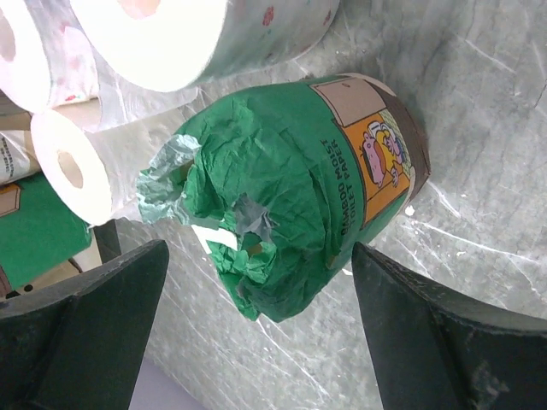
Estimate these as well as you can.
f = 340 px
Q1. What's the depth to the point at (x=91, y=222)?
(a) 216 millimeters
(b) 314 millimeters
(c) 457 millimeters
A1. (b)

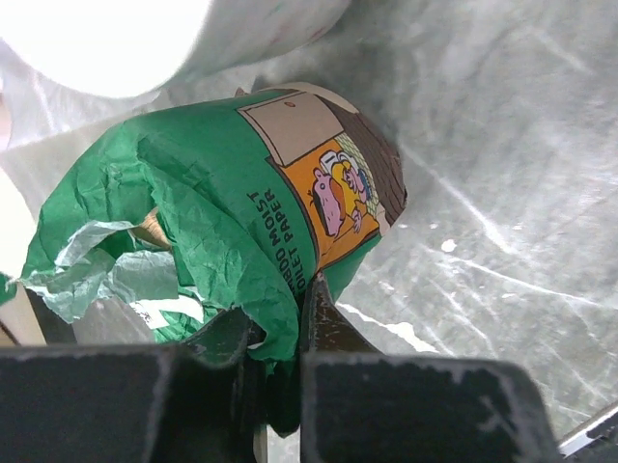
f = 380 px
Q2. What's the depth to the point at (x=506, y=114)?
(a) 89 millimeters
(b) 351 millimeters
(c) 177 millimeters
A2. (c)

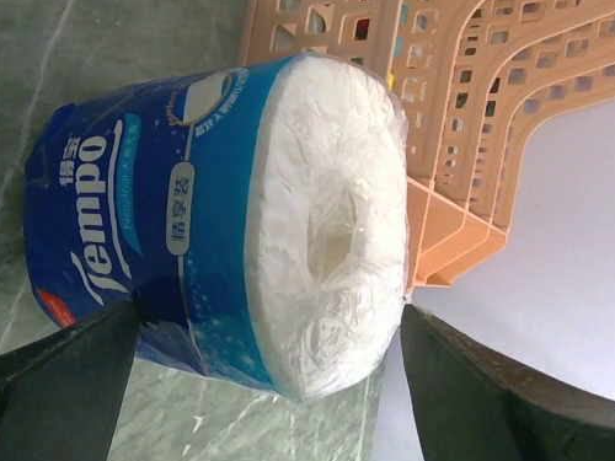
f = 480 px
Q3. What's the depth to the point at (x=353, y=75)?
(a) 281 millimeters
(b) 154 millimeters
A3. (b)

